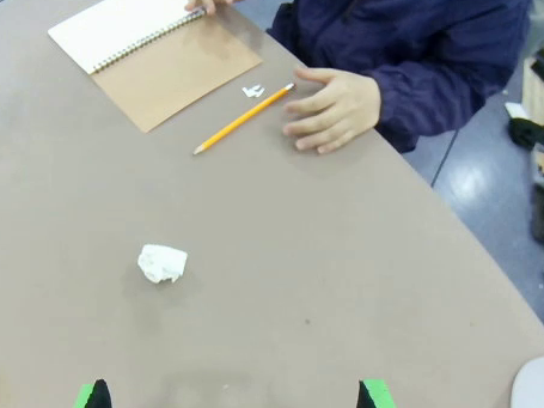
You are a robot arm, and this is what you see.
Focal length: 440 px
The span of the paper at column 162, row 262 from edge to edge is 5.1 centimeters.
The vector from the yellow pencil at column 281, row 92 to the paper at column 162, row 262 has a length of 28.3 centimeters.
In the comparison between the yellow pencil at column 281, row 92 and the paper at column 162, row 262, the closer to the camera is the paper.
